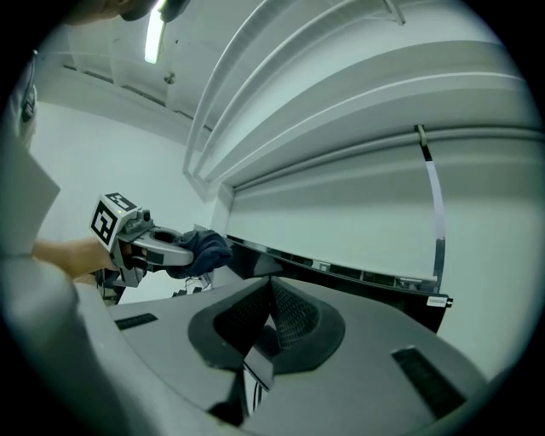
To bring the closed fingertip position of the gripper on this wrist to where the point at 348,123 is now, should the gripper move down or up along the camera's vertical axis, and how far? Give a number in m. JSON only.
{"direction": "up", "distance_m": 0.482}

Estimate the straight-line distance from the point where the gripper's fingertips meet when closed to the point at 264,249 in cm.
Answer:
87.4

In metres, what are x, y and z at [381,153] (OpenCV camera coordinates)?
(0.530, -0.303, 0.475)

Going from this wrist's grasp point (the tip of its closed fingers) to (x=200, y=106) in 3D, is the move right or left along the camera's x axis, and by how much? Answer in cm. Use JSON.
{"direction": "left", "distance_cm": 51.4}

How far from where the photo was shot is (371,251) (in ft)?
1.447

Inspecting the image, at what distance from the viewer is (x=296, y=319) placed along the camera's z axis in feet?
0.240

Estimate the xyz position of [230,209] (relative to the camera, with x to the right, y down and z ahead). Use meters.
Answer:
(-0.552, -0.096, 1.673)

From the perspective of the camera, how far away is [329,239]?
1.962 feet

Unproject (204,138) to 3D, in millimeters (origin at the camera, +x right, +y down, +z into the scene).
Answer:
(-1397, -1631, 2276)

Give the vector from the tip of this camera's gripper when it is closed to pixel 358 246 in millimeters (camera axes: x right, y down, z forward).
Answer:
(383, 78, 379)

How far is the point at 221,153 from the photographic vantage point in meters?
1.571

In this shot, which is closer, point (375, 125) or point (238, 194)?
point (375, 125)

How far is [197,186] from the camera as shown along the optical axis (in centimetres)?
215.0

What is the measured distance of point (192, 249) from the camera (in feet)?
0.644

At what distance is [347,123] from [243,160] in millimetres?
968

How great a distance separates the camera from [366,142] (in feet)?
1.666

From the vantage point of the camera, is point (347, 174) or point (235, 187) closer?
point (347, 174)

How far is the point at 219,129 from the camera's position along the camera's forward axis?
3.078 feet

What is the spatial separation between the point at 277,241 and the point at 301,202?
0.314 metres

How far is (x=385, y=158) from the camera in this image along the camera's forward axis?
17.98 inches

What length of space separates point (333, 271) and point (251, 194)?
3.480 feet

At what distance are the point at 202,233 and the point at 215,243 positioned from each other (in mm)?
32

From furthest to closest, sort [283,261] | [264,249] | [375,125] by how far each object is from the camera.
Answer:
[264,249] > [375,125] > [283,261]

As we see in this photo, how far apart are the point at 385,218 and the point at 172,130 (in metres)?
3.173

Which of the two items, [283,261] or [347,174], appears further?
[347,174]

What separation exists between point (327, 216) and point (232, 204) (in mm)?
1340

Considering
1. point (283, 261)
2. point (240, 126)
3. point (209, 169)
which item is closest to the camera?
point (283, 261)
